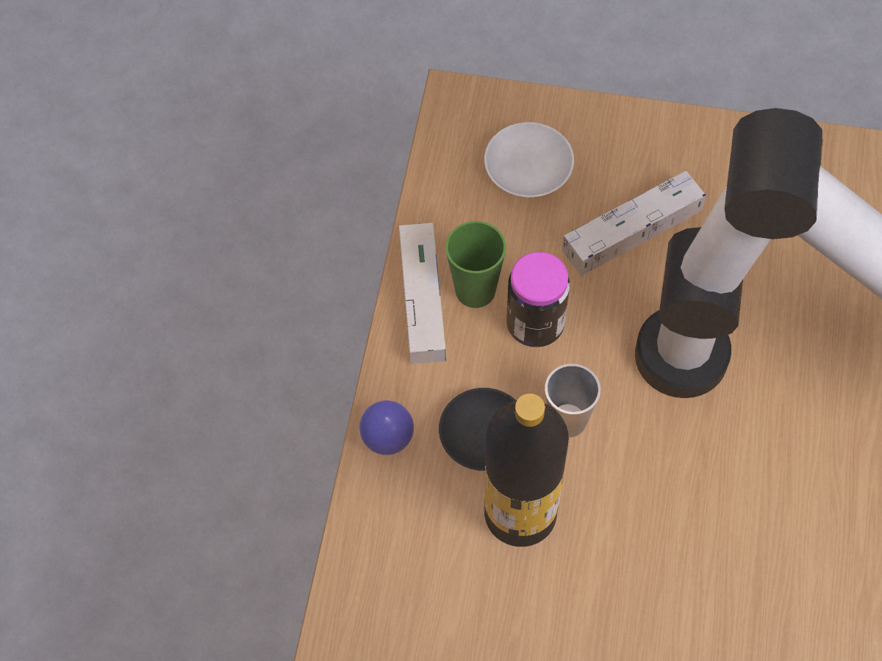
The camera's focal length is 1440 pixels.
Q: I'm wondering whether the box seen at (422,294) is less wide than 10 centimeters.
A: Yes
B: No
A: A
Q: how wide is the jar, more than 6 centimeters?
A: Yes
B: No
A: A
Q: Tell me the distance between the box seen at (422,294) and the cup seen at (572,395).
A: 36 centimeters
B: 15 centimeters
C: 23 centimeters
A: C
